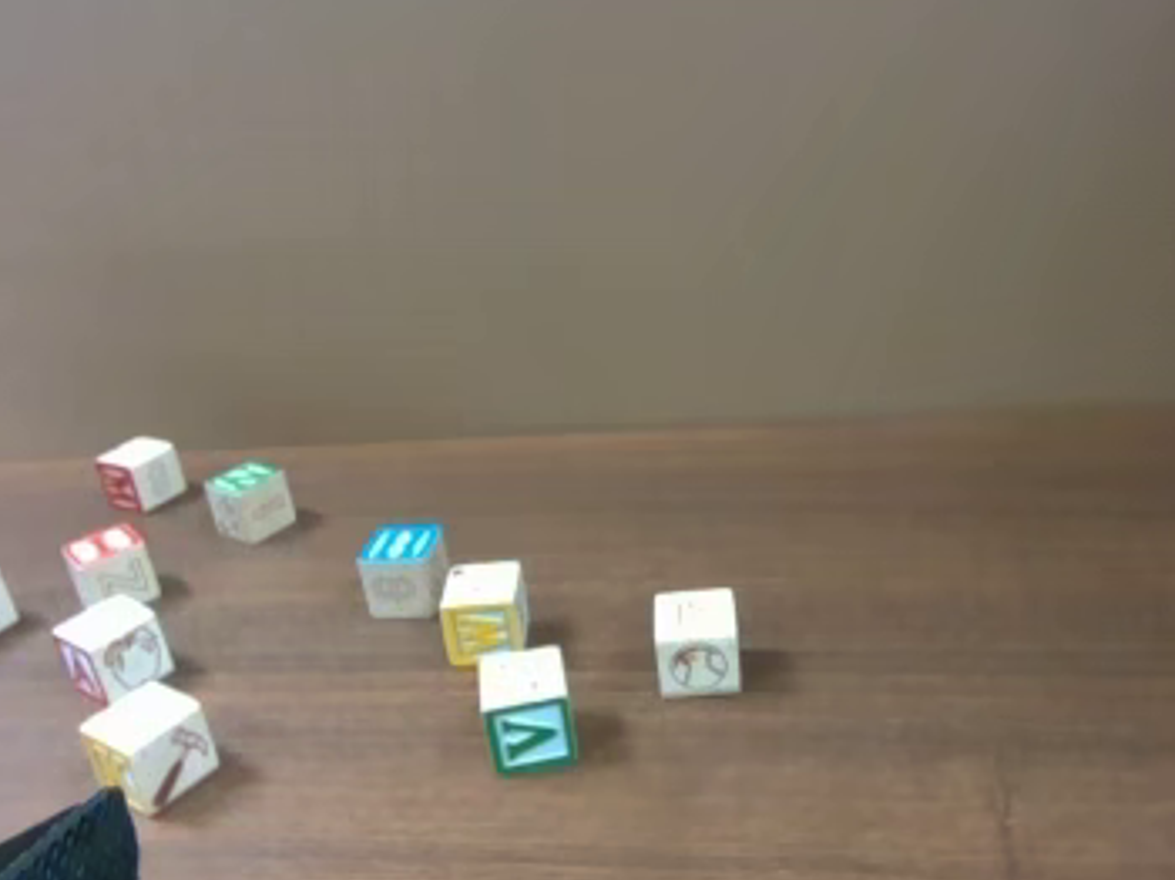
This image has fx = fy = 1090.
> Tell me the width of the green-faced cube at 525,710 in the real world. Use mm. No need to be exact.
28 mm
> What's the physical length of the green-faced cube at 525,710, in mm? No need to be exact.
41 mm
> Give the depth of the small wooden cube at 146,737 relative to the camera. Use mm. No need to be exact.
368 mm
